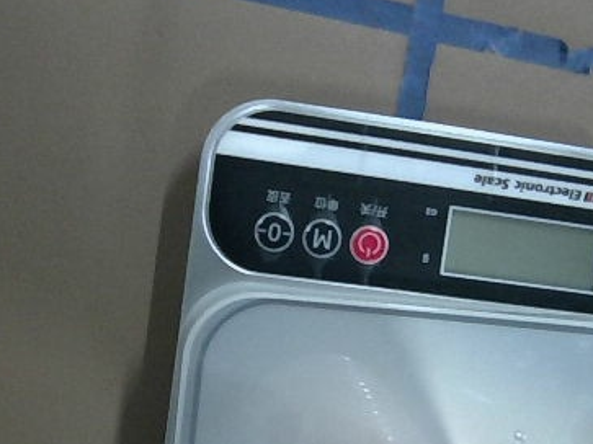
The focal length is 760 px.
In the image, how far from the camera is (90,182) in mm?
236

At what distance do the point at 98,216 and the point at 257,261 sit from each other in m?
0.053

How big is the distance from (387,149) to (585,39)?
3.38 inches

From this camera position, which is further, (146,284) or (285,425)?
(146,284)

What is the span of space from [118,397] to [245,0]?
13.2cm

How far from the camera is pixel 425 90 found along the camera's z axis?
255 mm

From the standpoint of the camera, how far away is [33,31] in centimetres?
23.4

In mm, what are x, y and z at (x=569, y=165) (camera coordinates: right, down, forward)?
(85, -17, 242)

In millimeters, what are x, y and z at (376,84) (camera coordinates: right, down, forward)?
(26, -45, 252)

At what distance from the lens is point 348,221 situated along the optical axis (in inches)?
9.10

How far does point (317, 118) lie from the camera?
0.756 feet

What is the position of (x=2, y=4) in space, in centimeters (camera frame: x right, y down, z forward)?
(-8.9, -6.6, 23.2)

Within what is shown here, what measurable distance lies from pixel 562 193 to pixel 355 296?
75mm

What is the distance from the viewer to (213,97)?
243 mm

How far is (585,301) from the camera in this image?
0.243m

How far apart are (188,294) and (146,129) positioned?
5.5 cm

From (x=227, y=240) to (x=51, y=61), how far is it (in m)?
0.078

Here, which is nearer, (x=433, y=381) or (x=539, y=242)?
(x=433, y=381)

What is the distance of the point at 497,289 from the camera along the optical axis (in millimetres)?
239

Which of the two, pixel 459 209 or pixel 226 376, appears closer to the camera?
pixel 226 376

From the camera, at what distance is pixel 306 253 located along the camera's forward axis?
0.229 m
